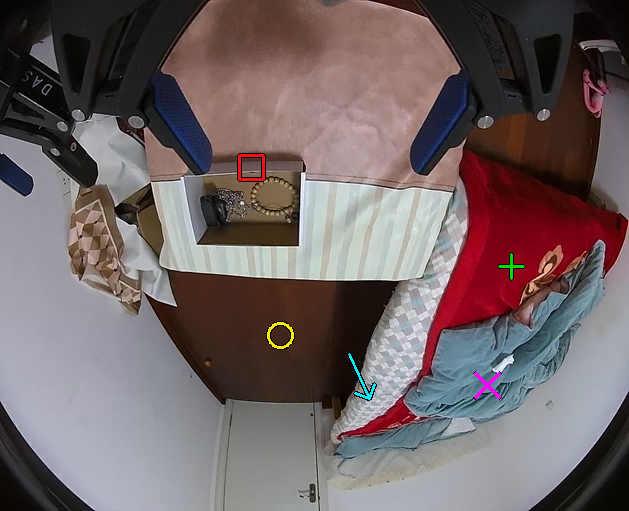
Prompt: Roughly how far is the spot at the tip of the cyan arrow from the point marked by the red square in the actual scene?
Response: ~102.0 cm

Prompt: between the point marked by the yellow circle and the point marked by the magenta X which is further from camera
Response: the point marked by the yellow circle

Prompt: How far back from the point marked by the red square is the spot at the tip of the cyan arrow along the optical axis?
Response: ~55.8 cm

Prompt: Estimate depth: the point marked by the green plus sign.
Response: ~43.2 cm

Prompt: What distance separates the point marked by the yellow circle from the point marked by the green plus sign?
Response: ~120.8 cm

